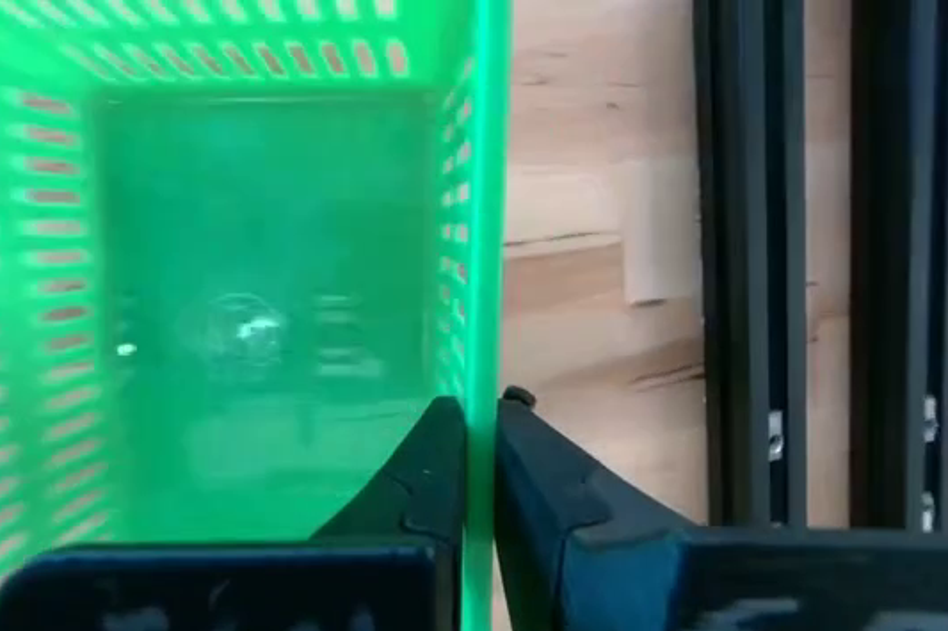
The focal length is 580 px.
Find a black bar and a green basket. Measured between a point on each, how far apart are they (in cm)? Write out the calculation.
Black bar: pixel (749, 32), depth ≈ 15.9 cm
Green basket: pixel (171, 187), depth ≈ 15.5 cm
Offset in the image plane ≈ 16.5 cm
Depth offset = 15.9 − 15.5 = 0.4 cm
Distance = √(offset in the image plane² + depth offset²) = √(16.5² + 0.4²) = 16.5 cm
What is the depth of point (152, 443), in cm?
16.2
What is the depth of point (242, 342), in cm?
16.2
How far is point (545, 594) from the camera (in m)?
0.07
